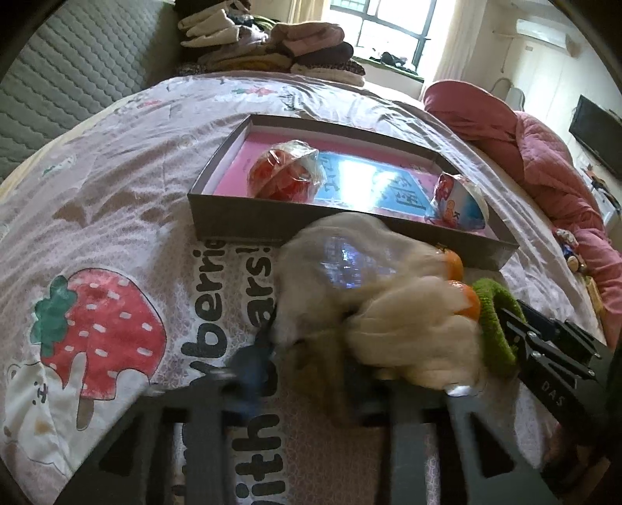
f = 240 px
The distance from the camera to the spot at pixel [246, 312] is 129 millimeters.
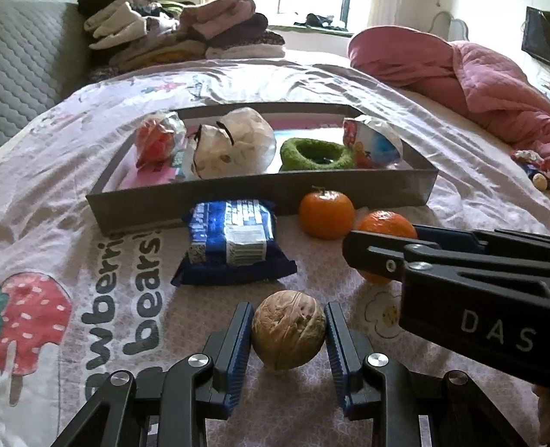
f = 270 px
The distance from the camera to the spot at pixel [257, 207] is 175 millimeters.
